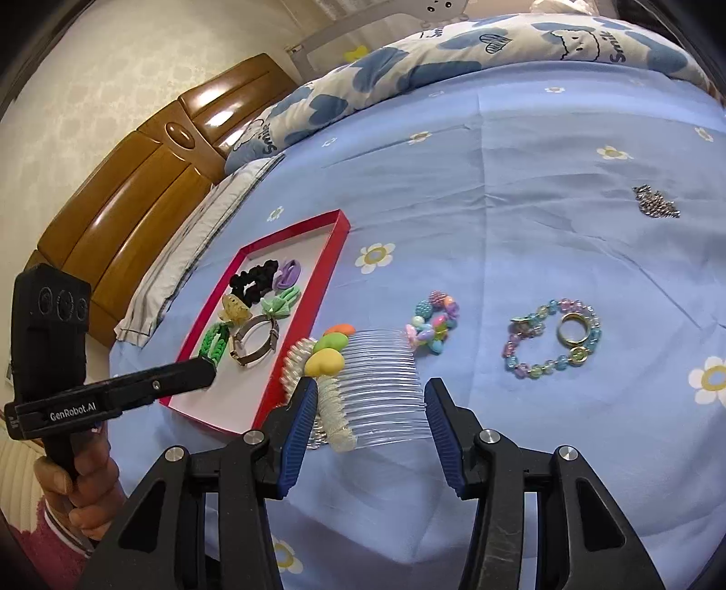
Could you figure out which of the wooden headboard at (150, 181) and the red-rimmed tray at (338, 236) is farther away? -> the wooden headboard
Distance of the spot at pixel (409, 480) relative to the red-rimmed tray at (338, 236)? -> 26.7 cm
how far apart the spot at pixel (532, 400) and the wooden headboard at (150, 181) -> 130.1 cm
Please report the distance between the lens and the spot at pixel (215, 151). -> 98.8 cm
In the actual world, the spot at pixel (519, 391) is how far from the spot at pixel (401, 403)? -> 7.8 cm
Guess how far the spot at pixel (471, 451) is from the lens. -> 7.1 cm
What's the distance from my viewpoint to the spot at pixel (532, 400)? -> 13.6 cm
